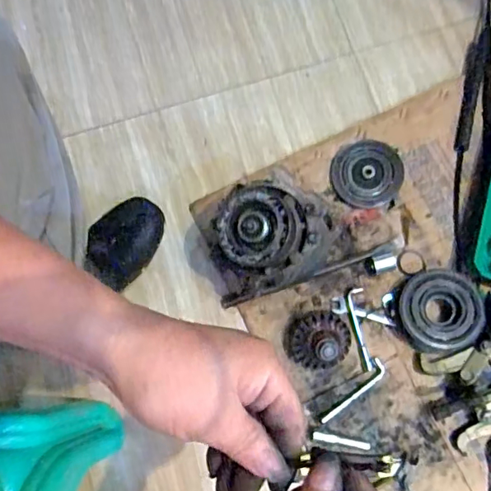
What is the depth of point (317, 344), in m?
0.669
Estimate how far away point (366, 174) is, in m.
0.778
